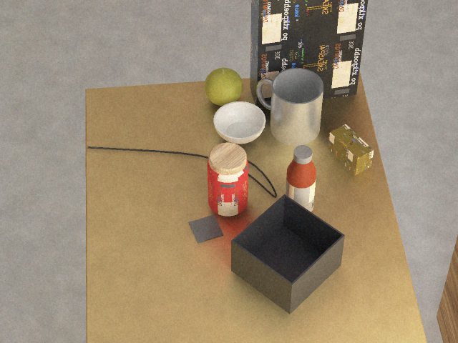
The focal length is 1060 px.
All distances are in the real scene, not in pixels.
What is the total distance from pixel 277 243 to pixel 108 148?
367 millimetres

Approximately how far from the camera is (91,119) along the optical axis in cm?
196.6

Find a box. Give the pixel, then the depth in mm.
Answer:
(350, 149), 1855 mm

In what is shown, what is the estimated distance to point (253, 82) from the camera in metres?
1.965

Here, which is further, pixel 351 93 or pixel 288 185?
pixel 351 93

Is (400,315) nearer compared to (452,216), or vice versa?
(400,315)

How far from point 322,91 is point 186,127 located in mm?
266

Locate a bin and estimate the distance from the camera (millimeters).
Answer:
(287,253), 1759 millimeters

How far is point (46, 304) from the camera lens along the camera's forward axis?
2799 millimetres

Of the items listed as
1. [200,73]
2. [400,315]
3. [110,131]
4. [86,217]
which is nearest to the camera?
[400,315]

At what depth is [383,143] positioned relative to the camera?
10.403ft

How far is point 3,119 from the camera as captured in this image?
10.633 ft

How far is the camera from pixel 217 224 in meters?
1.801

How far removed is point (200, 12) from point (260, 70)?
5.581ft

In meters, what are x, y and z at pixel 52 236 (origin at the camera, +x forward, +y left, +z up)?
(2.945, 0.490, -0.182)

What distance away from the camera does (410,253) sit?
9.526 feet

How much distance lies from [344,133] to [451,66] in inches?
63.57

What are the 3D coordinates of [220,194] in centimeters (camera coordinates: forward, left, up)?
(176.6, 1.4, -3.8)

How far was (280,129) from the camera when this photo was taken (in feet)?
6.246
